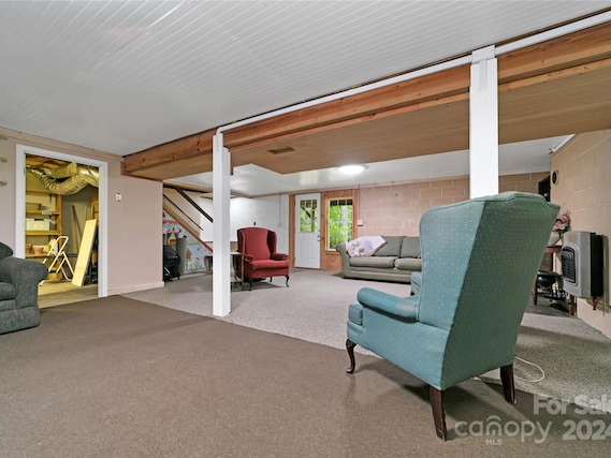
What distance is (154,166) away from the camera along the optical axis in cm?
399

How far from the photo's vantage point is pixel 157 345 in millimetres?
2223

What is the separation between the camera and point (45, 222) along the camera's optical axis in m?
5.42

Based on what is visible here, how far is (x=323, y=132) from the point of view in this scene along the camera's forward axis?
8.63ft

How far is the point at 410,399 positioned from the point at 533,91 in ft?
7.16

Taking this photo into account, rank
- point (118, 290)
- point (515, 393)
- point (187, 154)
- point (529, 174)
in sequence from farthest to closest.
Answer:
point (529, 174), point (118, 290), point (187, 154), point (515, 393)

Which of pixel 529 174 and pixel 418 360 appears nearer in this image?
pixel 418 360

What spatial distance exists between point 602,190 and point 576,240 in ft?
1.69

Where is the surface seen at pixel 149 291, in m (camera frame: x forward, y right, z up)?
(4.51, -2.65, -1.06)

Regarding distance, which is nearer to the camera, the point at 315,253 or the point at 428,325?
the point at 428,325

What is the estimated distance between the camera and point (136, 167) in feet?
13.6

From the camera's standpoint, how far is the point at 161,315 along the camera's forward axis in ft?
10.1

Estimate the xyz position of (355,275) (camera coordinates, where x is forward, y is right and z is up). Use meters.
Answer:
(5.93, 1.11, -1.02)

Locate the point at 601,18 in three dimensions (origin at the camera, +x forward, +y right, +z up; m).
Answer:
(1.53, 1.65, 1.17)

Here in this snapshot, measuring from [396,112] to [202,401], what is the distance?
2.44m

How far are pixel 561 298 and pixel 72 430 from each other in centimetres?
506

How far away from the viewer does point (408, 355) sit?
1363 millimetres

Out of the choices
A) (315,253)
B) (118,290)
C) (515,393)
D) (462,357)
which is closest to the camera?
(462,357)

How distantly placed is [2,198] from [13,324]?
170 cm

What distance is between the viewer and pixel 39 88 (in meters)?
2.35

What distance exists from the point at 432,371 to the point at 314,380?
2.49ft

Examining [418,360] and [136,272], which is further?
[136,272]

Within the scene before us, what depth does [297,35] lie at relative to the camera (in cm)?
171
